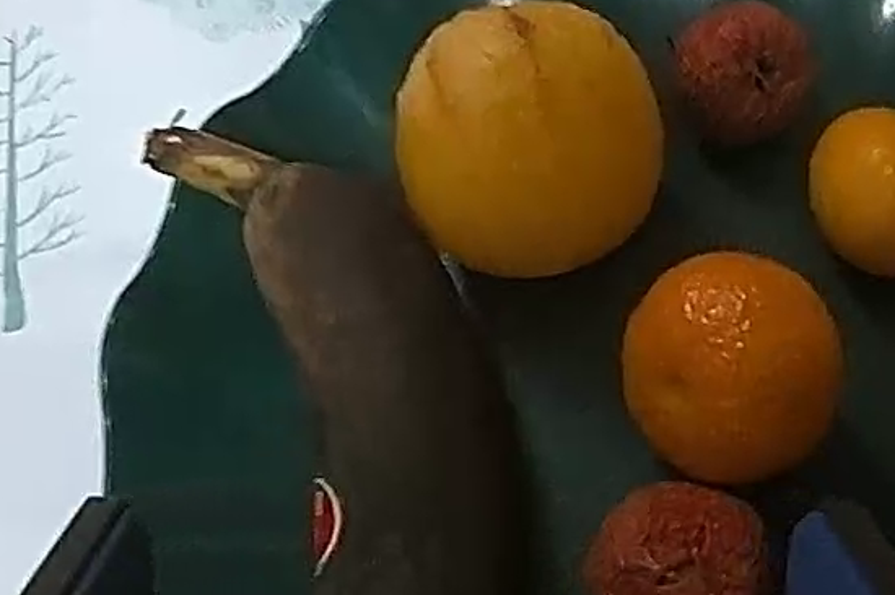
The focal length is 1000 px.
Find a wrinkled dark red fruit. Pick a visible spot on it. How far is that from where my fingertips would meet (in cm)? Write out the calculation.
Where the fingertips would meet: at (457, 515), depth ~ 13.1 cm
Wrinkled dark red fruit: at (741, 59), depth ~ 19.9 cm
Ahead = object depth - fingertip depth = 19.9 - 13.1 = 6.8 cm
Right of the fingertips ~ 5.9 cm
Down from the fingertips ~ -7.5 cm
Straight-line distance = sqrt(ahead**2 + right**2 + down**2) = sqrt(6.8**2 + 5.9**2 + (-7.5)**2) = 11.7 cm
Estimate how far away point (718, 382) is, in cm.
16.0
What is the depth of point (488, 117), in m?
0.173
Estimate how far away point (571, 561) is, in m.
0.181
